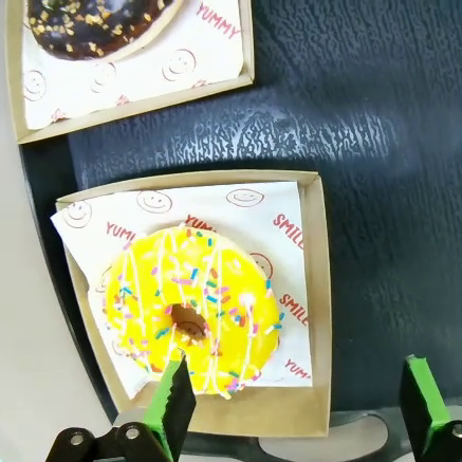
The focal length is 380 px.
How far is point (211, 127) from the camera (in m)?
0.179
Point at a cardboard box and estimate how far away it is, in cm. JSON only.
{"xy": [258, 411], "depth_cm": 20.6}
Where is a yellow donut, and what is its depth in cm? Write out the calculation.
Position in the image: (180, 269)
Opposite edges: (120, 254), (264, 362)
Apparent span = √((264 - 120)² + (362 - 254)²) = 180 px
Real span ≈ 8.8 cm
Distance = focal length × real span / apparent span = 380 × 8.8 / 180 = 18.6 cm
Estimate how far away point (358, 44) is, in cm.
16.0
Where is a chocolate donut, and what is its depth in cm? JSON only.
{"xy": [72, 29], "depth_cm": 12.7}
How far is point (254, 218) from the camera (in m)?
0.166
